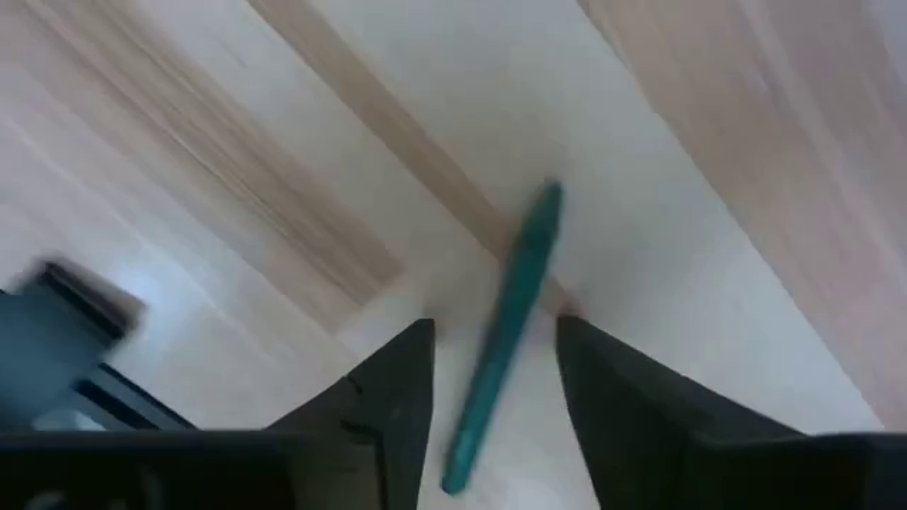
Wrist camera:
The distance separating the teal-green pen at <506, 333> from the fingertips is 0.1 inches.
